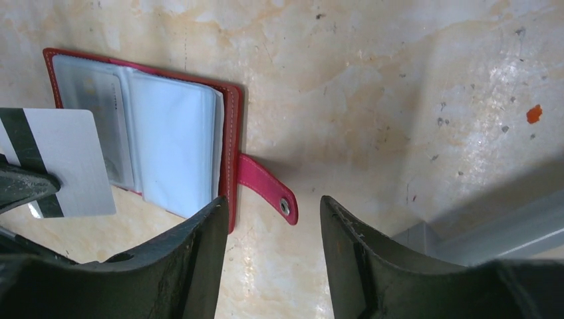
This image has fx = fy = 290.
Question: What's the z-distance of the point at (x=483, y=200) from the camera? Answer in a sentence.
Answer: From the look of it, the point at (x=483, y=200) is 0.133 m from the camera.

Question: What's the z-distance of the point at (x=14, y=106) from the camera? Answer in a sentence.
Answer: From the look of it, the point at (x=14, y=106) is 0.261 m from the camera.

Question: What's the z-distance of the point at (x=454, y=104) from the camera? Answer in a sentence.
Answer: From the look of it, the point at (x=454, y=104) is 0.124 m from the camera.

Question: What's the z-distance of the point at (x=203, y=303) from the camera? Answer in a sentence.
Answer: From the look of it, the point at (x=203, y=303) is 0.096 m from the camera.

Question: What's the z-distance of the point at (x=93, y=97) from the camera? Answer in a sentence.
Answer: From the look of it, the point at (x=93, y=97) is 0.200 m from the camera.

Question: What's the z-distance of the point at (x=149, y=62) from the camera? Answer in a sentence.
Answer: From the look of it, the point at (x=149, y=62) is 0.181 m from the camera.

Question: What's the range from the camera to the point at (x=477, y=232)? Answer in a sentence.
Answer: Seen from the camera, the point at (x=477, y=232) lies at a depth of 0.126 m.

